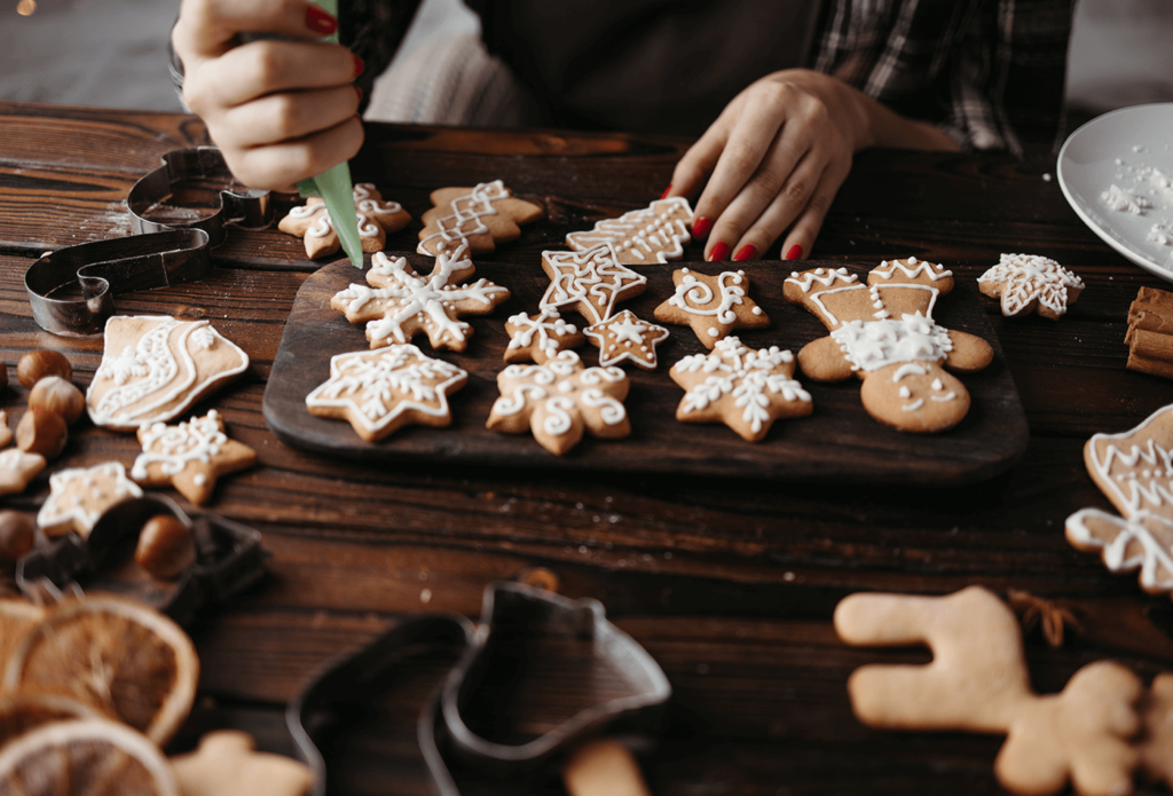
Camera distance of the snowflake cookie @ (419, 301)? -> 0.469 metres
Does the metal cookie cutter @ (119, 568) lie beyond 0.65 metres of the camera? Reply YES or NO. -> NO
Depth estimate for the point at (744, 178), please. -> 0.560 metres
Depth of the star-shaped cookie @ (387, 391) from the viewer? -> 0.419 metres
So how far away from us is the point at (223, 362) in this picture? -> 0.447 metres
Distance, the point at (159, 199) to the gingerbread man cookie cutter @ (142, 252)? -> 0.065 metres
Relative to the camera, is the gingerbread man cookie cutter @ (142, 252) farther off than the iced cookie with swirl pattern @ (158, 369)? Reply YES or NO. -> YES
Between the snowflake cookie @ (419, 301) and the metal cookie cutter @ (119, 568), what's the distance? -> 0.178 metres
